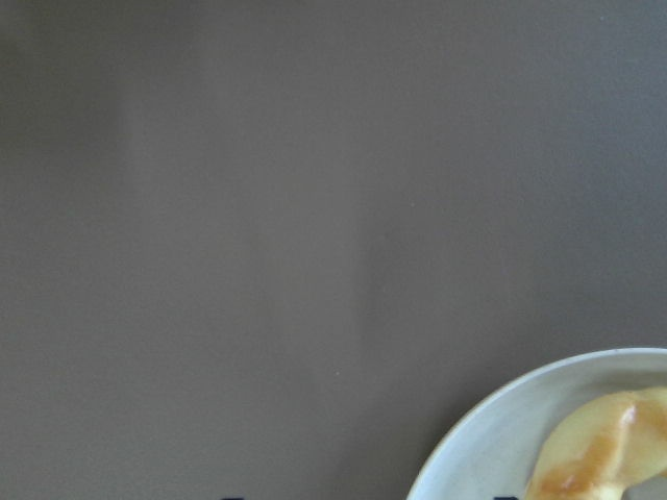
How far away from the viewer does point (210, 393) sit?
0.219m

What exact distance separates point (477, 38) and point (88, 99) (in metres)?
0.184

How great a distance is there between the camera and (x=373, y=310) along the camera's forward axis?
21.9 cm

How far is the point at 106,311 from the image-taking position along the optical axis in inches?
8.74

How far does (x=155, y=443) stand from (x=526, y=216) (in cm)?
19.6

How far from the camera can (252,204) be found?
22.3cm

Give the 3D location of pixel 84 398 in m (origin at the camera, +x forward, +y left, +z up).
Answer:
(0.220, 0.113, -0.066)

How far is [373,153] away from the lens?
0.222m

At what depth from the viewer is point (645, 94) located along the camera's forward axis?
0.720ft

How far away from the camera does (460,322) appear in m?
0.218

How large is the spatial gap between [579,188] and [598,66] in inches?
2.24

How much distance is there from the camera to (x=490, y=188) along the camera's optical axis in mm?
220

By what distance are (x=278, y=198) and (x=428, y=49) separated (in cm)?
9.8

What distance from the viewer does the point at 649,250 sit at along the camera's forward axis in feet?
0.710

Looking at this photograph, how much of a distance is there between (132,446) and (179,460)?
0.022 m

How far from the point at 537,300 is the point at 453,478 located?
0.280 ft

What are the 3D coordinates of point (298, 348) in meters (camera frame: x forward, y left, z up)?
(0.219, 0.016, -0.043)

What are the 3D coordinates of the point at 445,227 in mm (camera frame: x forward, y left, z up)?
(220, -50, 11)
